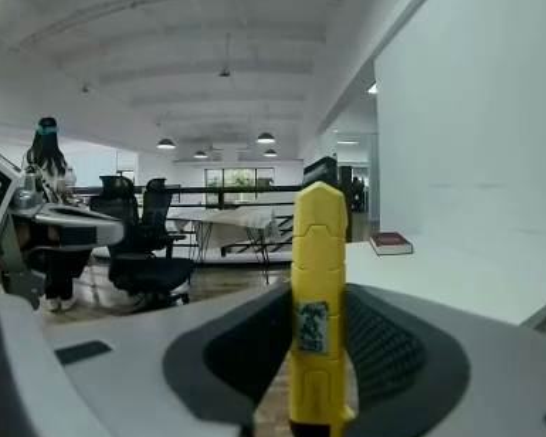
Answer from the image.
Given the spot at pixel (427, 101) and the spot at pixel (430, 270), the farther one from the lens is the spot at pixel (427, 101).
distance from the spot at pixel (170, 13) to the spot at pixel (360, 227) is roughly 5.57 meters
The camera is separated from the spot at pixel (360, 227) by 4.69 meters.
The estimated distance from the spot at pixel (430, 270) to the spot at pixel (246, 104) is 6.42 meters.
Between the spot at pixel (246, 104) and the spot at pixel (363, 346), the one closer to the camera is the spot at pixel (363, 346).
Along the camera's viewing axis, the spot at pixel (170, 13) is 2.44 meters out.
